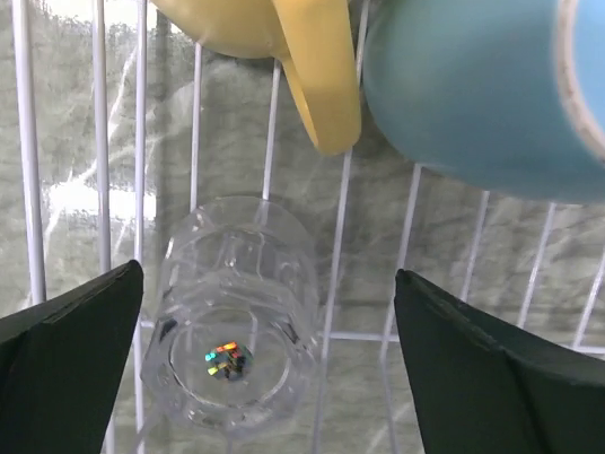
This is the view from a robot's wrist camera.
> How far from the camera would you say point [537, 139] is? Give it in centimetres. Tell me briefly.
Along the camera's viewing axis, point [537, 139] is 8.4 centimetres out.
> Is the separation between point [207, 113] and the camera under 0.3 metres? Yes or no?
yes
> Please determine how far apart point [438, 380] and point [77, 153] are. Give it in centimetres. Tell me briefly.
The real-world distance between point [438, 380] and point [77, 153] is approximately 16.8 centimetres.
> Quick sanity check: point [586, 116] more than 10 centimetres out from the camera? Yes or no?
no
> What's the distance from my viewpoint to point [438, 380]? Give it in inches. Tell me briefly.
Point [438, 380] appears at a camera distance of 4.3 inches.
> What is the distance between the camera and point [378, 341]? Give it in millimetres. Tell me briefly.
Point [378, 341] has a depth from the camera of 230 millimetres.
